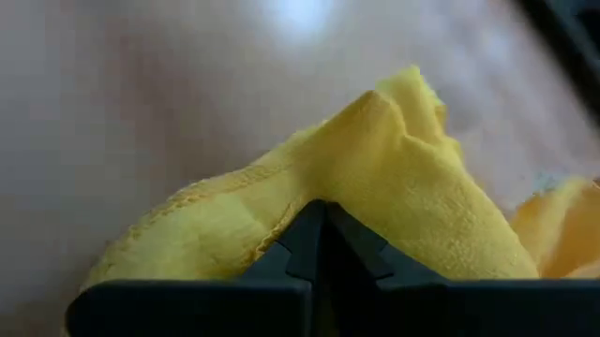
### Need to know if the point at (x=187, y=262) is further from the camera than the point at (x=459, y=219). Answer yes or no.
No

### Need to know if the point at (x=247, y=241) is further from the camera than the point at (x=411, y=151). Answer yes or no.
No

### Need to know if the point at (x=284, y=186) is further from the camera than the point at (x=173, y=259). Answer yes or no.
Yes

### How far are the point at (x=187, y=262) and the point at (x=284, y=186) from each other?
About 38mm

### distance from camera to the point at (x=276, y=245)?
About 73mm

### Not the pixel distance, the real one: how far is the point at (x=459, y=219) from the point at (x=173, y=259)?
About 93mm

